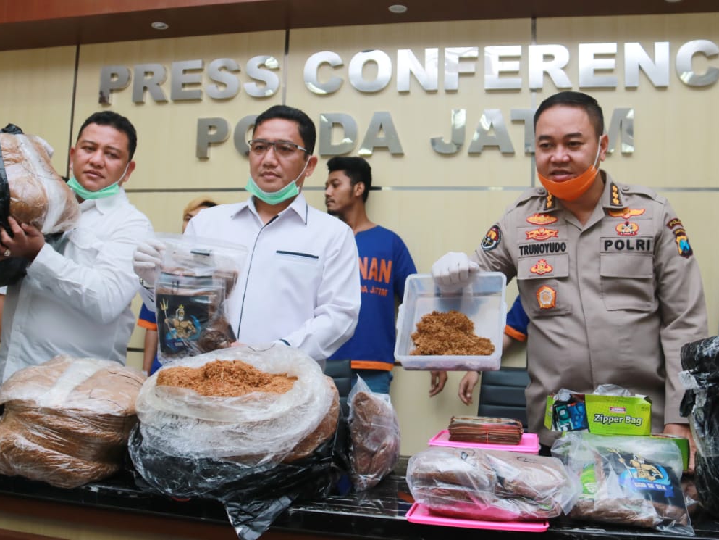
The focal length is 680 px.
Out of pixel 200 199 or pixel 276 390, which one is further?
pixel 200 199

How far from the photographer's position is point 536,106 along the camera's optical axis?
368cm

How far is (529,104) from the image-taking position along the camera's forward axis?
12.1 ft

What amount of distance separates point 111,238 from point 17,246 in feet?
1.28

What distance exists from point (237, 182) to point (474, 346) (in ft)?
8.38

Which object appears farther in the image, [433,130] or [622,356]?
[433,130]

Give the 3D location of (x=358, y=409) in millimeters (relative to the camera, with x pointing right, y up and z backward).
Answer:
(-3, -288, -1396)

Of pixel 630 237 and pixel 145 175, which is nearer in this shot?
pixel 630 237

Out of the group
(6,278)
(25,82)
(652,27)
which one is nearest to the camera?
(6,278)

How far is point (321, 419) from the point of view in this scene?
1.21 metres

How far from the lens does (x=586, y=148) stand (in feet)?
6.20

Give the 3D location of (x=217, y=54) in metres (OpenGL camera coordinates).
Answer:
(-0.86, 1.30, -4.06)

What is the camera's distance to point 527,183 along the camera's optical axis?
365 cm

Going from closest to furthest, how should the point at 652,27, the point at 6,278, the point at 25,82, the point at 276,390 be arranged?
the point at 276,390 < the point at 6,278 < the point at 652,27 < the point at 25,82

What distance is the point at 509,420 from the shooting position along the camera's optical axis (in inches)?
62.2

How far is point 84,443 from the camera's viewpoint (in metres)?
1.30

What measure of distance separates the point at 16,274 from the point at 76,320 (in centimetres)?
25

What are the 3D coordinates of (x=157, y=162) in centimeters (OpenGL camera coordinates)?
(-123, 65, -407)

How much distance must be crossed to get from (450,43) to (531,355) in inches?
91.1

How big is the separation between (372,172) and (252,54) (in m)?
1.05

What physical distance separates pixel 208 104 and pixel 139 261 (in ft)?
8.88

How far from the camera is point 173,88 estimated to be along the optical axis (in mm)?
4066

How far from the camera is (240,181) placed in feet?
12.9
